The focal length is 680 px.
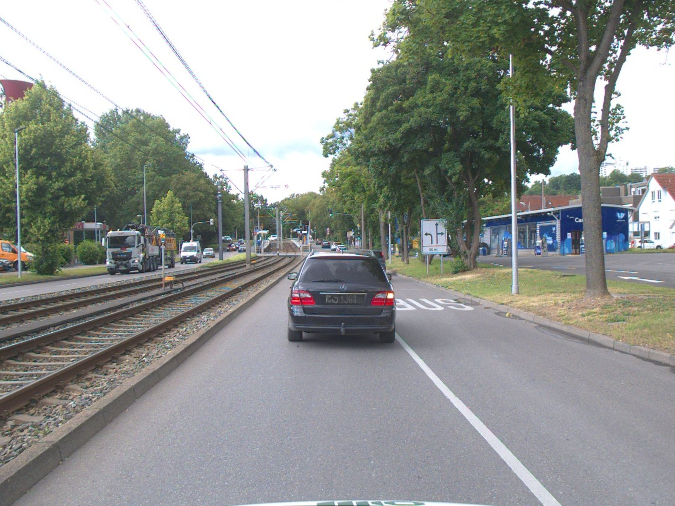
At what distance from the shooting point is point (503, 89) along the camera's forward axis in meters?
15.2

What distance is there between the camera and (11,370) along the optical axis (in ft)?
28.3

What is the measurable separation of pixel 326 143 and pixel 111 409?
201 ft

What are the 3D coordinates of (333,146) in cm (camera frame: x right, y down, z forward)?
(-37, -988, 6597)

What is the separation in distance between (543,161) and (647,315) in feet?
64.8

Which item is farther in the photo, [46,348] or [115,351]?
[46,348]

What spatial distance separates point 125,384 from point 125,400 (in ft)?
2.48

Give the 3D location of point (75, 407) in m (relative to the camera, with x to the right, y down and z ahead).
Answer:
(-2.39, 1.35, 6.21)

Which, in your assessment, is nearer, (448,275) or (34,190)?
(448,275)

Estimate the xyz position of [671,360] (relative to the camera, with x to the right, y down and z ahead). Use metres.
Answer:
(4.57, 1.40, 9.36)

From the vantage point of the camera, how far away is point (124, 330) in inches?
506

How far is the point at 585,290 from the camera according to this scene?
18.1m

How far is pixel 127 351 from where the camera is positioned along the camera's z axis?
9.71 meters

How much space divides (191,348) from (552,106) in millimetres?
24846

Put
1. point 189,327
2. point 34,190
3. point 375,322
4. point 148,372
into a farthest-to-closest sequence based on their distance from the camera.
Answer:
point 34,190
point 189,327
point 375,322
point 148,372

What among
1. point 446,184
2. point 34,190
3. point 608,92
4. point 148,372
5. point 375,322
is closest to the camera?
point 148,372

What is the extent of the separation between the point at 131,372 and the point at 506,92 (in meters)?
11.5

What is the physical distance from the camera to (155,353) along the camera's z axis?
9.22 m

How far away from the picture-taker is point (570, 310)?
47.1 ft

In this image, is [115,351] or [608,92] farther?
[608,92]

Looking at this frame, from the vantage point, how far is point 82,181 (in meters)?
45.8

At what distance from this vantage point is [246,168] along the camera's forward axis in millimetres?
51632

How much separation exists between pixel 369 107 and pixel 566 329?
65.2 ft
